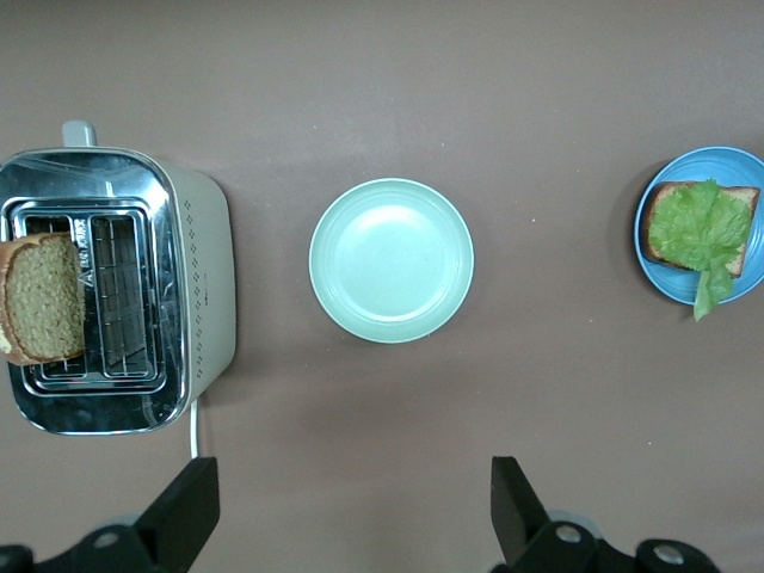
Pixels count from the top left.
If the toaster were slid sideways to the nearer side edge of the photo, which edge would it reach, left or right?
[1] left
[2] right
1
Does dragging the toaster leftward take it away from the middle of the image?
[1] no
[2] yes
2
